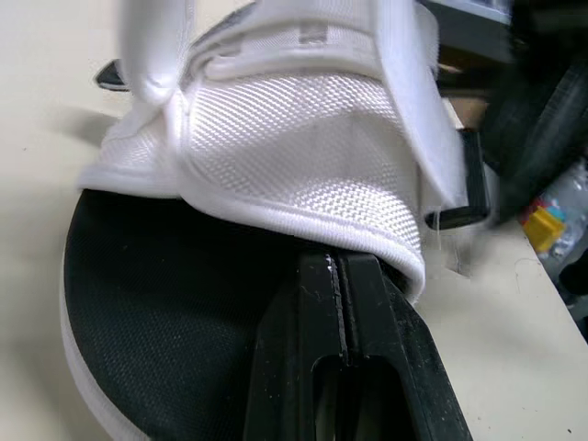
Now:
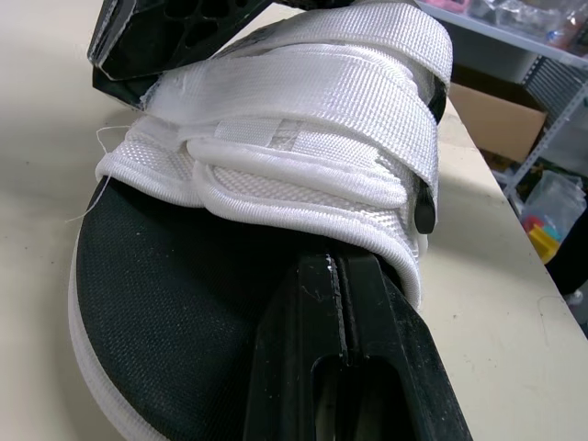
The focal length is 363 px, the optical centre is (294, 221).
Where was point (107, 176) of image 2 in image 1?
moved
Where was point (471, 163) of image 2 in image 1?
hidden
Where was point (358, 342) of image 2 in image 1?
on the gripper
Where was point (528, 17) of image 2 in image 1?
out of view
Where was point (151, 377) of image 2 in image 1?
on the gripper
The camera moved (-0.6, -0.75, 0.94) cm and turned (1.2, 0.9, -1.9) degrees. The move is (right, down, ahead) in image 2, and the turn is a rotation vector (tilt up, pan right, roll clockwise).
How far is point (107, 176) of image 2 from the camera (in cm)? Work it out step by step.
Same point in image 1: it moved, so can't triangulate
Depth ≈ 11.0 cm
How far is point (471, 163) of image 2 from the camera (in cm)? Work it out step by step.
Same point in image 1: hidden, so can't triangulate
Depth ≈ 25.4 cm
